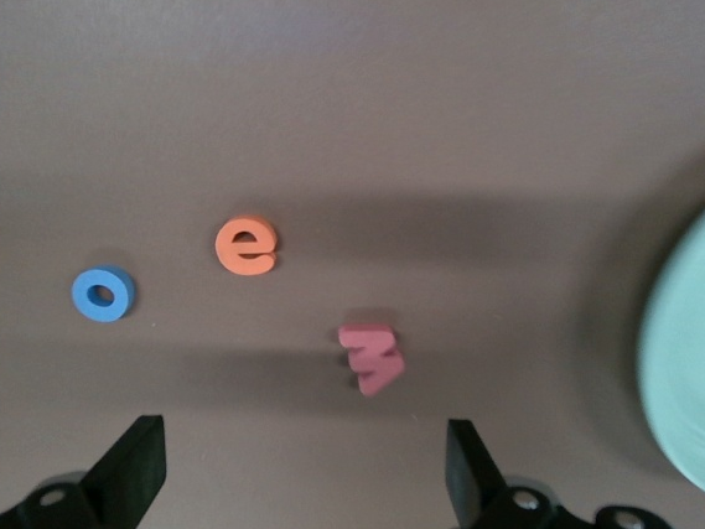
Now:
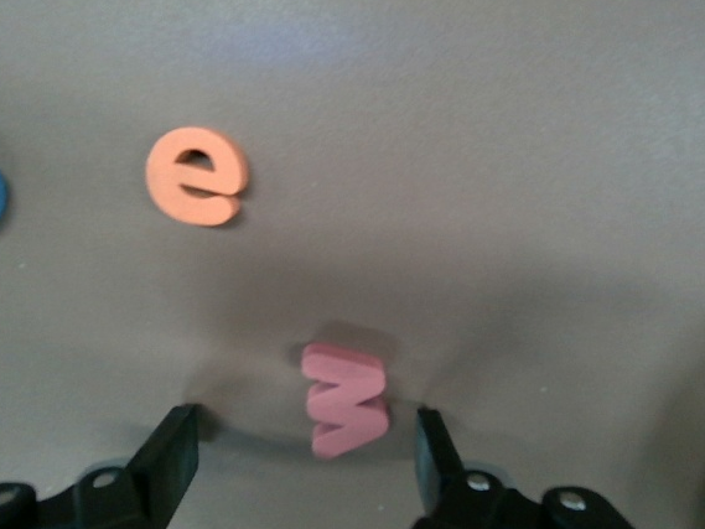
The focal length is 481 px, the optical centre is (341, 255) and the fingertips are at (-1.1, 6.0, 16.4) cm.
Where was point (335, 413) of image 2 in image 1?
[368, 364]
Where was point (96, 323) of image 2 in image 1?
[206, 347]
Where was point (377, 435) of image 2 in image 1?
[399, 373]
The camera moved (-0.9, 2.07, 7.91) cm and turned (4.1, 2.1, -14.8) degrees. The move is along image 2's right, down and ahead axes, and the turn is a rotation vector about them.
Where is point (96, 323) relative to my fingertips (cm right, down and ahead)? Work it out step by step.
Same point in image 1: (206, 347)
Lens distortion: small
Without the rotation = (206, 347) rotated by (-4.1, -2.1, 14.8) degrees = (161, 343)
Parallax in x = 161 - 96 = 65 px
Pixels from centre = 161 - 341 = -180 px
Depth = (focal length · move right - pixels from centre · move ahead) / parallax = (481 · (-0.9) - (-180) · 7.91) / 65 = (-432.9 - (-1423.8)) / 65 = 990.9 / 65 = 15.2 cm
Right of the camera = (x - centre x) · depth / focal length = (96 - 341) · 15.2 / 481 = -7.7 cm
Down from the camera = (y - centre y) · depth / focal length = (323 - 255) · 15.2 / 481 = 2.1 cm
From the fingertips = (right, down, depth) - fingertips = (-7.7, 2.1, 15.2) - (-1.1, 6.0, 16.4) = (-6.6, -3.9, -1.2) cm
If I closed now, would that point be between the fingertips? no
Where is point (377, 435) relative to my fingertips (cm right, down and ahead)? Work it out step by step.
Same point in image 1: (399, 373)
Lens distortion: small
Without the rotation = (399, 373) rotated by (-4.1, -2.1, 14.8) degrees = (345, 418)
Parallax in x = 345 - 377 = -32 px
Pixels from centre = 345 - 341 = 4 px
Depth = (focal length · move right - pixels from centre · move ahead) / parallax = (481 · (-0.9) - 4 · 7.91) / (-32) = (-432.9 - 31.64) / (-32) = -464.54 / (-32) = 14.5 cm
Right of the camera = (x - centre x) · depth / focal length = (377 - 341) · 14.5 / 481 = 1.1 cm
Down from the camera = (y - centre y) · depth / focal length = (435 - 255) · 14.5 / 481 = 5.4 cm
From the fingertips = (right, down, depth) - fingertips = (1.1, 5.4, 14.5) - (-1.1, 6.0, 16.4) = (2.2, -0.6, -1.9) cm
If I closed now, would that point be between the fingertips? maybe
